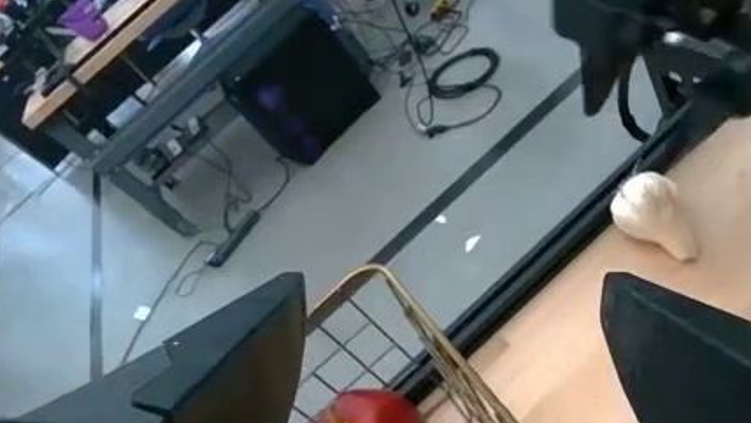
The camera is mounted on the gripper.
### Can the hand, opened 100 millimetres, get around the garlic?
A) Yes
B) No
A

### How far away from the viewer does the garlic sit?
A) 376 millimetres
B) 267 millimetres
A

